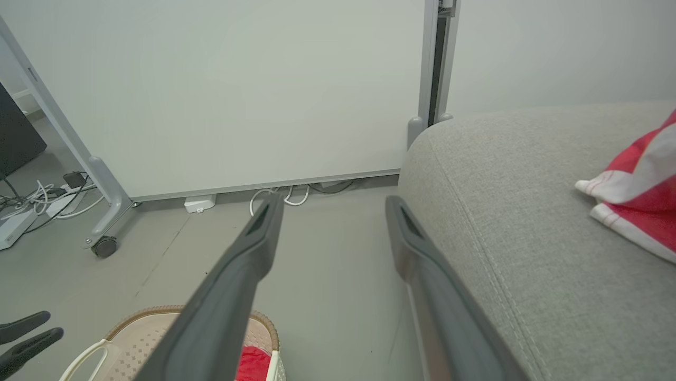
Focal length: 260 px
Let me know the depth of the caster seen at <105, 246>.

732 millimeters

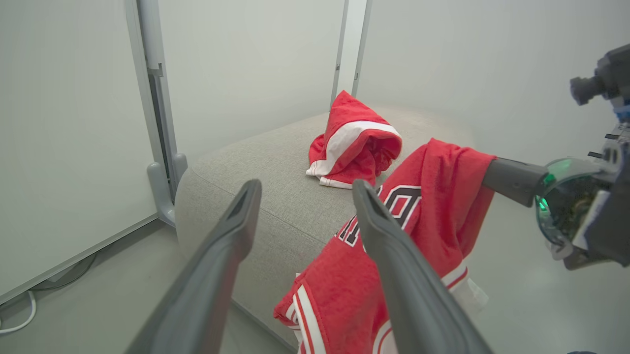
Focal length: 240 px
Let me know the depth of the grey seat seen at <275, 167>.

447 millimeters

